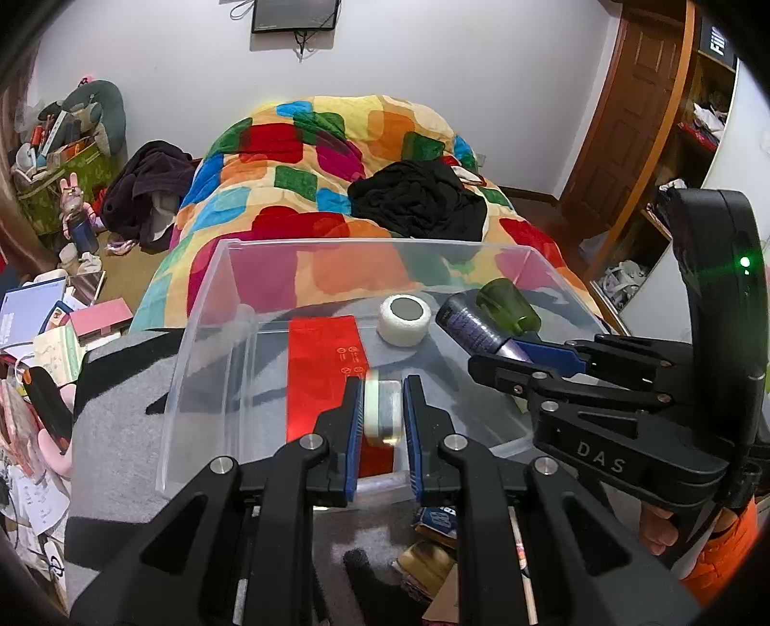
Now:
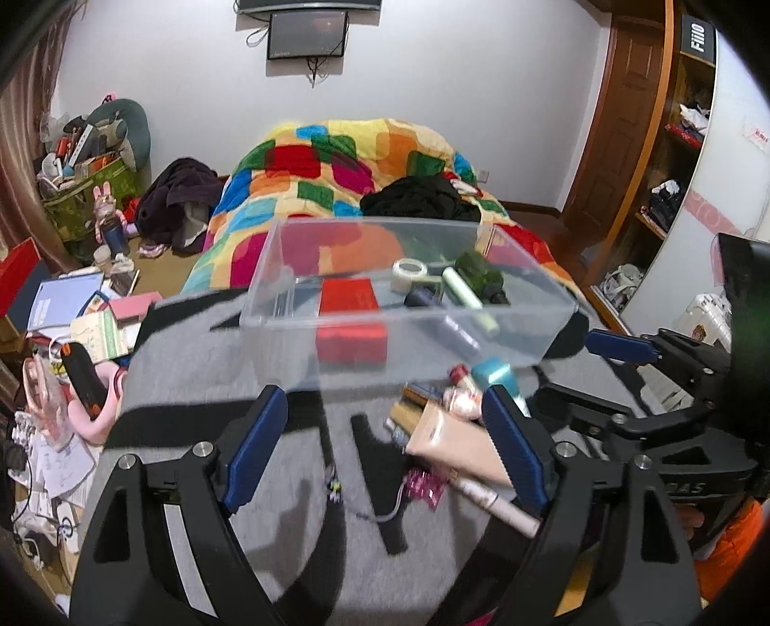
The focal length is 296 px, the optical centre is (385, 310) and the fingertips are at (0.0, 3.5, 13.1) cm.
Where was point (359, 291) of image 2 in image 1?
[342, 339]
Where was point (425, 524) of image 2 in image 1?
out of view
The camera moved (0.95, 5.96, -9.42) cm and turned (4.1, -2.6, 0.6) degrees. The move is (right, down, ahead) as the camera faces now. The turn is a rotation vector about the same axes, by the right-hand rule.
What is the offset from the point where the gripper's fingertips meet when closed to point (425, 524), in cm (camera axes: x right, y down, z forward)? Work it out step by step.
In image 1: out of view, so can't triangulate
Depth by eye ~ 14.1 cm
Right of the camera ~ 2.4 cm
Down from the camera ~ 12.7 cm
From the fingertips = (right, down, depth) - fingertips = (2.4, 12.7, 14.1) - (0.0, 3.5, 13.1) = (2.4, 9.2, 1.0) cm
Would closing now pinch that exact spot? no
